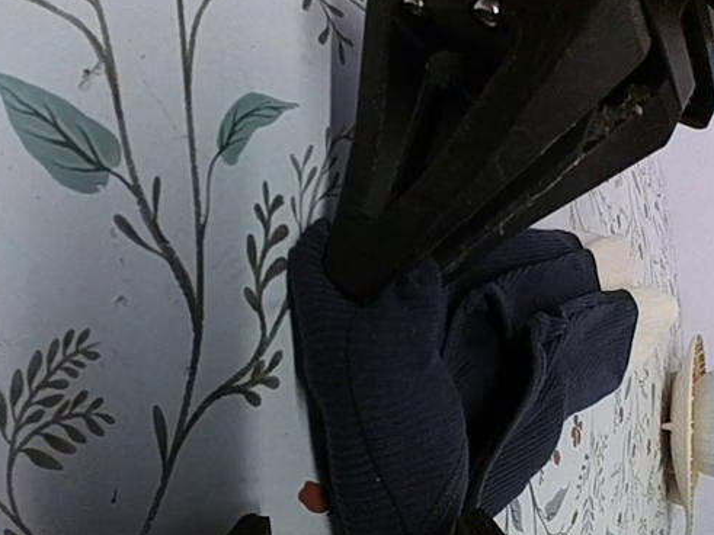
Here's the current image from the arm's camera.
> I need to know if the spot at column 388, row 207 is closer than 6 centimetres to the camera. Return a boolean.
false
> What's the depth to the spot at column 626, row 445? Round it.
30 centimetres
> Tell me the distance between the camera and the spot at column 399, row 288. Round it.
10 centimetres
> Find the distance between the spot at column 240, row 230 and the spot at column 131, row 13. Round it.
5 centimetres
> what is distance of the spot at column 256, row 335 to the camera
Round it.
10 centimetres
